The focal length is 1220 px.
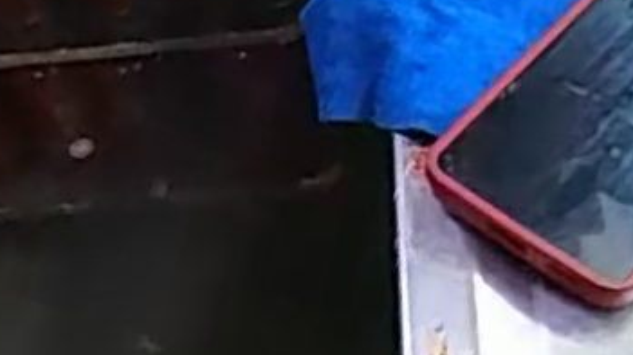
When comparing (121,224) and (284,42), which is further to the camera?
(121,224)

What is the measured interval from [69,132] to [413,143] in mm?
840

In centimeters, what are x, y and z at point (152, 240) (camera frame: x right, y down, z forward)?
(-17.2, 6.6, 129.5)

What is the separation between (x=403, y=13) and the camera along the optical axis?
456mm

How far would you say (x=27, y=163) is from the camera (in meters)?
1.25

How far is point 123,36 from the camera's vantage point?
1.15 m

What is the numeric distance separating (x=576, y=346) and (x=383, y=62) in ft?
0.45

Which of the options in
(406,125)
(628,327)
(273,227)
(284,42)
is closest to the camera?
(628,327)

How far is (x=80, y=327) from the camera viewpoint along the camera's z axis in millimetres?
1230

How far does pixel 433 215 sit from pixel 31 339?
2.933ft

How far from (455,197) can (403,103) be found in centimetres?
5.9

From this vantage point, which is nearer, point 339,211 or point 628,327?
point 628,327

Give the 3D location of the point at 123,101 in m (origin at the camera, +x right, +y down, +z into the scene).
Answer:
(-0.188, -0.074, 1.200)

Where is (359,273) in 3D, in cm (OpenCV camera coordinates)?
(4.5, 9.8, 125.9)

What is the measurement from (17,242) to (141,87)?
0.797ft

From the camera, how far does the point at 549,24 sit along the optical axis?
0.44m

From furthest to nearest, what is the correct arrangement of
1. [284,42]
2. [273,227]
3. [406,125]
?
[273,227] → [284,42] → [406,125]

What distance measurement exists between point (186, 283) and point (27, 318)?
17.2 cm

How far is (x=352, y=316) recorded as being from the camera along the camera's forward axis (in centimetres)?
128.5

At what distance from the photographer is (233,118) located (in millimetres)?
1200

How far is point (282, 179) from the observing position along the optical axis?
4.032ft

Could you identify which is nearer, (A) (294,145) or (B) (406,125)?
(B) (406,125)

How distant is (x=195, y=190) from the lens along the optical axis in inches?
49.50
